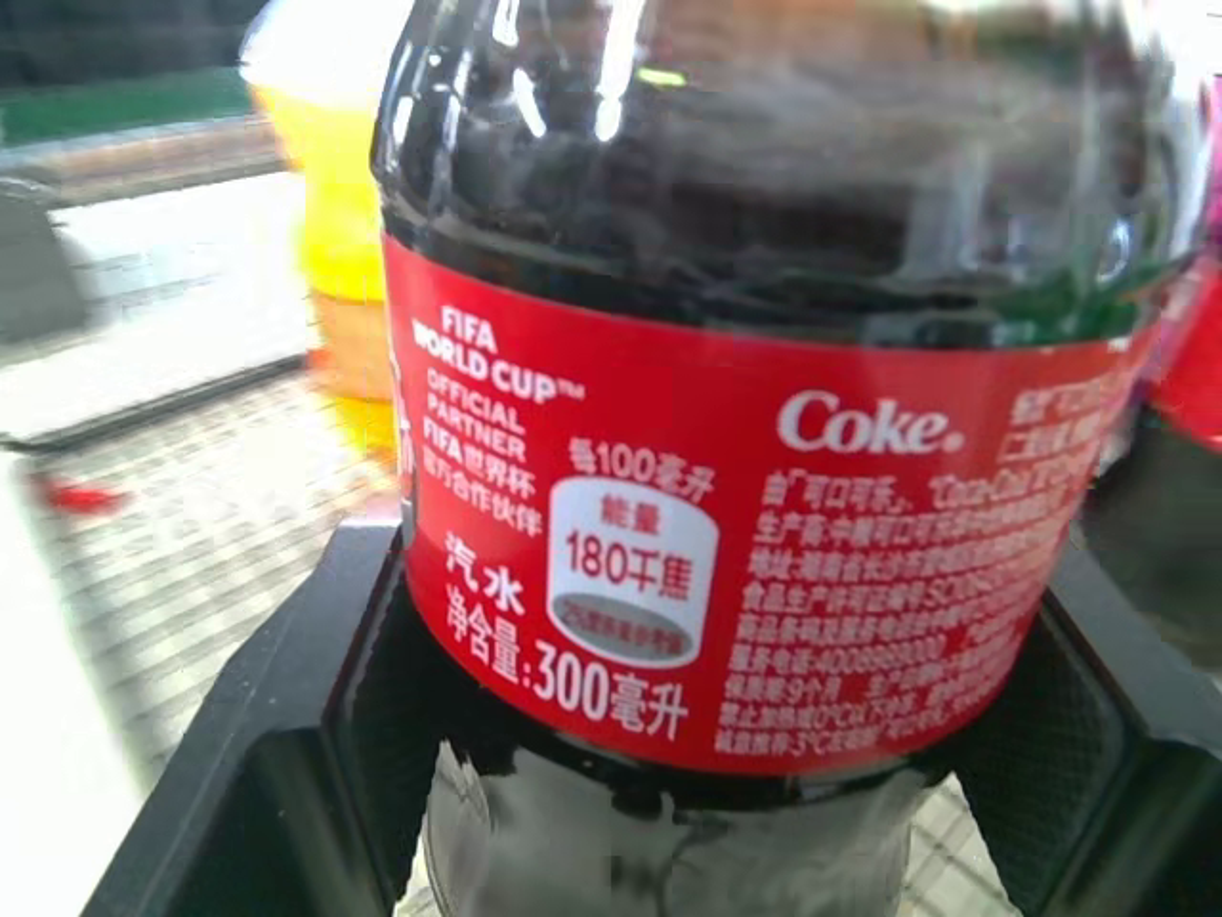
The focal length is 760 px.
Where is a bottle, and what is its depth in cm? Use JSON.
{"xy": [791, 516], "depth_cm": 5.0}
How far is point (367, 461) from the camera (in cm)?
26.0
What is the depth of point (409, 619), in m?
0.067
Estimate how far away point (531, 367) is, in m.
0.051
